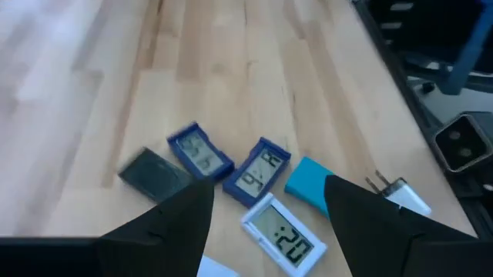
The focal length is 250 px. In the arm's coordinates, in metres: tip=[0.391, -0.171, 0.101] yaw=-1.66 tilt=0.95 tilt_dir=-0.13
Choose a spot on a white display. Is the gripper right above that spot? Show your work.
White display: at (281, 240)
Going straight down, the gripper lands at: (255, 238)
Gap right in the picture ≈ 0.020 m
Gap up in the picture ≈ -0.001 m
Picture right, in the arm's axes = (cos(yaw), sin(yaw)) = (cos(-1.66), sin(-1.66)) = (-0.089, -0.996)
Picture up, in the arm's axes = (-sin(yaw), cos(yaw)) = (0.996, -0.089)
Move = gap right × picture right + gap up × picture up = 0.020 × (-0.089, -0.996) + (-0.001) × (0.996, -0.089) = (-0.003, -0.020) m
New position = tip + move = (0.391, -0.171) + (-0.003, -0.020) = (0.388, -0.191) m
Length of the move = √((-0.003)² + (-0.020)²) = 0.02022 m
Lined up (within 0.02 m)? 0.02022 ≥ 0.02, so no
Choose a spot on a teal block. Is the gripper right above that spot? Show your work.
Teal block: at (310, 185)
Going straight down, the gripper lands at: (255, 238)
Gap right in the picture ≈ 0.047 m
Gap up in the picture ≈ 0.044 m
Picture right, in the arm's axes = (cos(yaw), sin(yaw)) = (cos(-1.66), sin(-1.66)) = (-0.089, -0.996)
Picture up, in the arm's axes = (-sin(yaw), cos(yaw)) = (0.996, -0.089)
Move = gap right × picture right + gap up × picture up = 0.047 × (-0.089, -0.996) + 0.044 × (0.996, -0.089) = (0.040, -0.051) m
New position = tip + move = (0.391, -0.171) + (0.040, -0.051) = (0.431, -0.222) m
Length of the move = √(0.040² + (-0.051)²) = 0.065 m
Lined up (within 0.02 m)? 0.065 ≥ 0.02, so no
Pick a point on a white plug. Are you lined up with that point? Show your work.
White plug: at (400, 195)
Going straight down, the gripper lands at: (255, 238)
Gap right in the picture ≈ 0.117 m
Gap up in the picture ≈ 0.031 m
Picture right, in the arm's axes = (cos(yaw), sin(yaw)) = (cos(-1.66), sin(-1.66)) = (-0.089, -0.996)
Picture up, in the arm's axes = (-sin(yaw), cos(yaw)) = (0.996, -0.089)
Move = gap right × picture right + gap up × picture up = 0.117 × (-0.089, -0.996) + 0.031 × (0.996, -0.089) = (0.020, -0.119) m
New position = tip + move = (0.391, -0.171) + (0.020, -0.119) = (0.411, -0.290) m
Length of the move = √(0.020² + (-0.119)²) = 0.121 m
Lined up (within 0.02 m)? 0.121 ≥ 0.02, so no
